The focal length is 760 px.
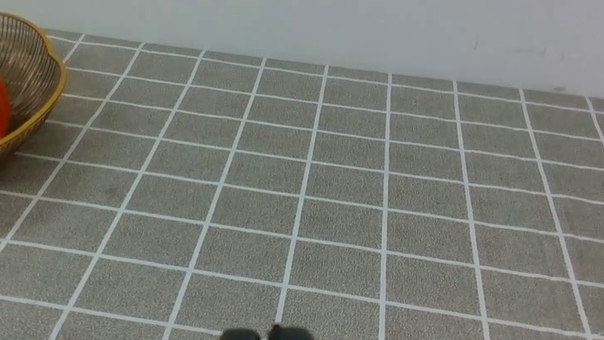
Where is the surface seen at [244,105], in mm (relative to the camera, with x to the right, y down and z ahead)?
(-39, -43, 513)

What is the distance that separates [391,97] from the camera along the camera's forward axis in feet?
1.782

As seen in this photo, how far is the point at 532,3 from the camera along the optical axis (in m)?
0.535

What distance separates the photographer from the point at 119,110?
1.622 ft

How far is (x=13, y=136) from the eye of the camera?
15.56 inches

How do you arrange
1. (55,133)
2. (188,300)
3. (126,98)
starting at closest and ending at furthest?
1. (188,300)
2. (55,133)
3. (126,98)

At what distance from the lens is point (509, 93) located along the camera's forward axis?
563 mm

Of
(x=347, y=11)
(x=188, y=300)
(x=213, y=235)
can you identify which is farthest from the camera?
(x=347, y=11)

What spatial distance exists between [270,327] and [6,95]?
0.206 meters

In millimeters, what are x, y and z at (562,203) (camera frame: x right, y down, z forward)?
(147, 19, 444)

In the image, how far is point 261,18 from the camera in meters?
0.563

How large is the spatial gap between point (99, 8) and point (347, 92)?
200 millimetres

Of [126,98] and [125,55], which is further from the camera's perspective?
[125,55]

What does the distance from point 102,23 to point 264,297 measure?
0.317 meters

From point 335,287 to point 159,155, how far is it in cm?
14.9

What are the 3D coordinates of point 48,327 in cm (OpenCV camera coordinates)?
(-11.1, 6.9, 32.4)

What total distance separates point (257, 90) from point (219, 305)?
222 mm

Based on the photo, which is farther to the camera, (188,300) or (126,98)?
(126,98)

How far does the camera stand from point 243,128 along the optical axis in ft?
1.603

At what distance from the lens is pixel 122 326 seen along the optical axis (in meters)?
0.329

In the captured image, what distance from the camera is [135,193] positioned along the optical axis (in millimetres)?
416

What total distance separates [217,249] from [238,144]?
0.349 feet

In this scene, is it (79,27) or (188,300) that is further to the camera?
(79,27)
